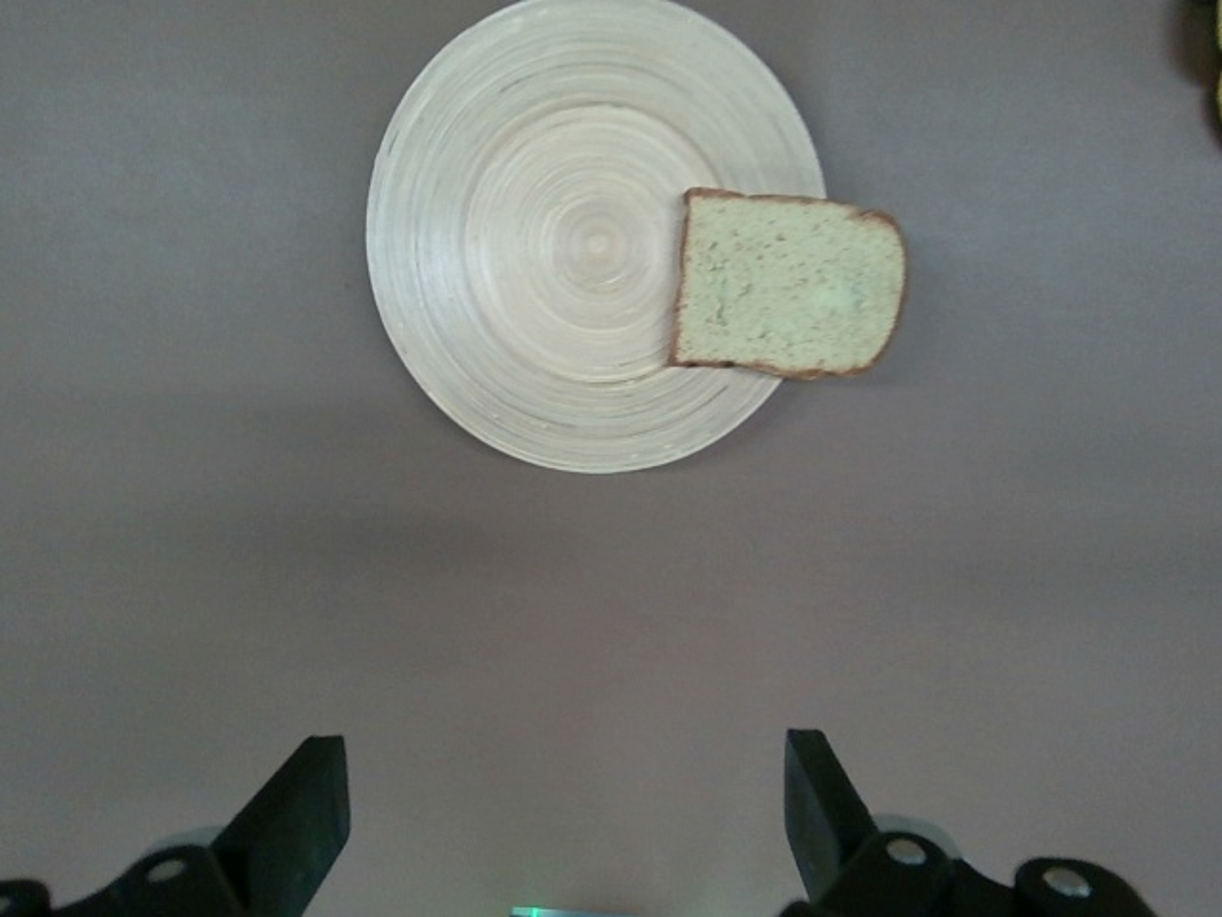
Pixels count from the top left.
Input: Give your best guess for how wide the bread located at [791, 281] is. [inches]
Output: 5.5 inches.
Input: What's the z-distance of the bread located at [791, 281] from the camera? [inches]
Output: 18.3 inches.
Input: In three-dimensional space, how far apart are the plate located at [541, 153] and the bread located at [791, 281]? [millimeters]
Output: 186 millimeters.
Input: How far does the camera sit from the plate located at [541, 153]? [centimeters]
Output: 49.0 centimeters.
